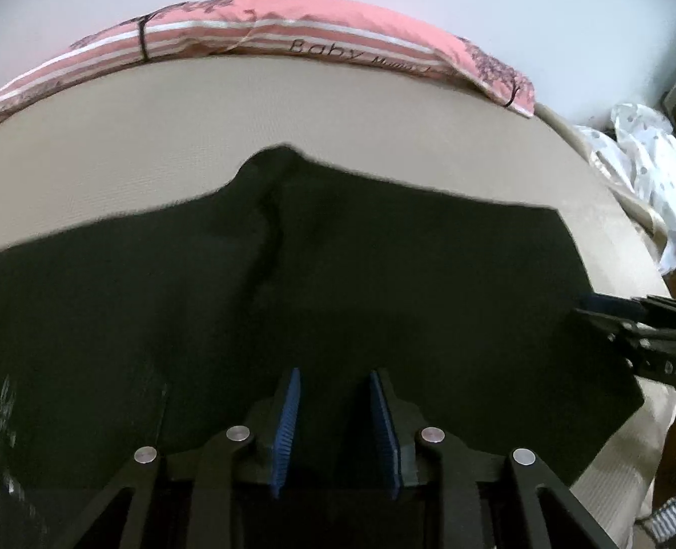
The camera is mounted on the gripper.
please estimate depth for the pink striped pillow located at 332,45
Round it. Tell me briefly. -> Looks like 0.31 m.
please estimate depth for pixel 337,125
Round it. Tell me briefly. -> Looks like 0.26 m.
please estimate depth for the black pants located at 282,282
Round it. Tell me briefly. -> Looks like 0.14 m.
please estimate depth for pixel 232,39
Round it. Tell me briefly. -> Looks like 0.27 m.
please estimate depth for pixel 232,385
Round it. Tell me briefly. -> Looks like 0.12 m.
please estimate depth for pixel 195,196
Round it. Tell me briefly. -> Looks like 0.18 m.
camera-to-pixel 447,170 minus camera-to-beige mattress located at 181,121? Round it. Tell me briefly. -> by 0.05 m
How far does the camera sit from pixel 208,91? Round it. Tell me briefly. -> 0.24 m from the camera.
